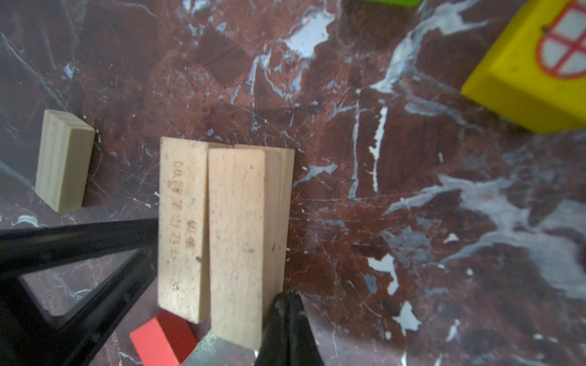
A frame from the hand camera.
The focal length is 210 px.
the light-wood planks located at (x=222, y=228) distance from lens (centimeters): 8.1
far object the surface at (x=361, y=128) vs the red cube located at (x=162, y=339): red cube located at (x=162, y=339)
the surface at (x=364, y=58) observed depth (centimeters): 8.6
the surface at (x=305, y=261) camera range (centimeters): 10.3
